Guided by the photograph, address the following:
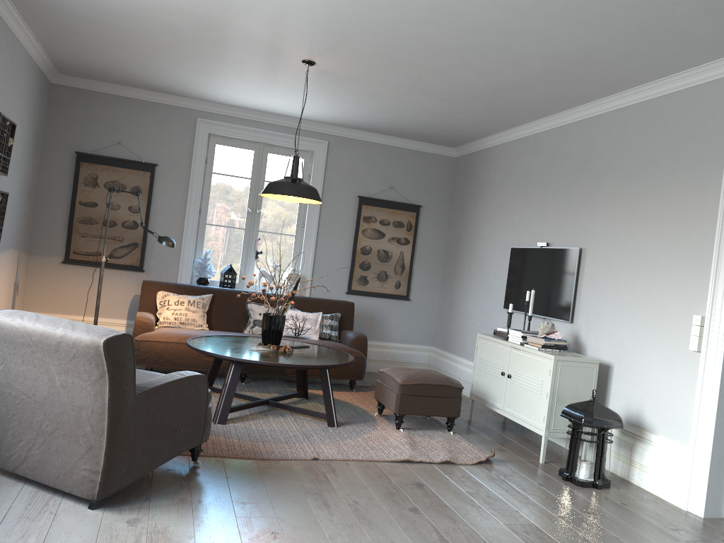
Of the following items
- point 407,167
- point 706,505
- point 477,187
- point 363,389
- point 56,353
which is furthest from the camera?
point 407,167

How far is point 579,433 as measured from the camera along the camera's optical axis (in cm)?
403

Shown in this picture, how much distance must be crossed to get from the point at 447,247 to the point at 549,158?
2101 millimetres

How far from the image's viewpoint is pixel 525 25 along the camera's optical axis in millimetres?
3697

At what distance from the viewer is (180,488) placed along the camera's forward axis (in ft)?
10.3

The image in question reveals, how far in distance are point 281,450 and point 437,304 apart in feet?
13.0

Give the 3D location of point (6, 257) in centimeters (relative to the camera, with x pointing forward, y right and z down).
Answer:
(538, -305, -8)

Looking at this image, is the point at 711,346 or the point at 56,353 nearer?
the point at 56,353

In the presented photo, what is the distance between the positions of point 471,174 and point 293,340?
2973mm

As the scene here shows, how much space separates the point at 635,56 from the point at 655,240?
1225 millimetres

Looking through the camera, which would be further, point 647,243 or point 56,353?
point 647,243

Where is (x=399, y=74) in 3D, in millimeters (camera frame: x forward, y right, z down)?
(4913, 291, -1511)

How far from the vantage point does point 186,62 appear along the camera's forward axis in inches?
208

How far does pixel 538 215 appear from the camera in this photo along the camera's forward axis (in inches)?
224

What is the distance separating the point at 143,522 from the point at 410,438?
2220mm

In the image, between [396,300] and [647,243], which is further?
[396,300]

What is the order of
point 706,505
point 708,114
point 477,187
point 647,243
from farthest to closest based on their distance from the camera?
point 477,187
point 647,243
point 708,114
point 706,505

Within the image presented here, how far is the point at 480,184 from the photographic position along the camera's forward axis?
687 centimetres

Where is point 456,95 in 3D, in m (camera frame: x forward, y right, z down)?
(5.27, 0.79, -1.45)

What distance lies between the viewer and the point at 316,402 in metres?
5.34

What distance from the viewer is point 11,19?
4584 mm

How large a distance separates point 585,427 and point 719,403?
78 cm

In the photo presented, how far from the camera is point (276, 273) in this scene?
7025 mm
